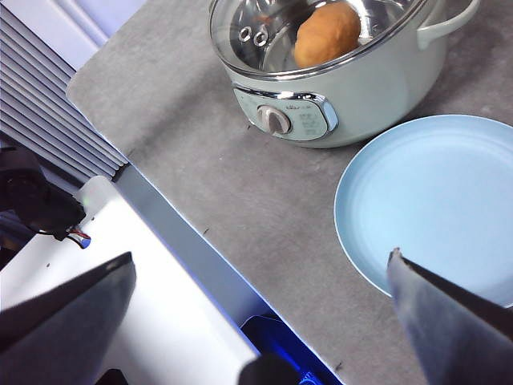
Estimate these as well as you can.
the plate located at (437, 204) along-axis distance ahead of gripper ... 21.2 cm.
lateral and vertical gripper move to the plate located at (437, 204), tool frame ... Right 17.2 cm, then down 6.9 cm.
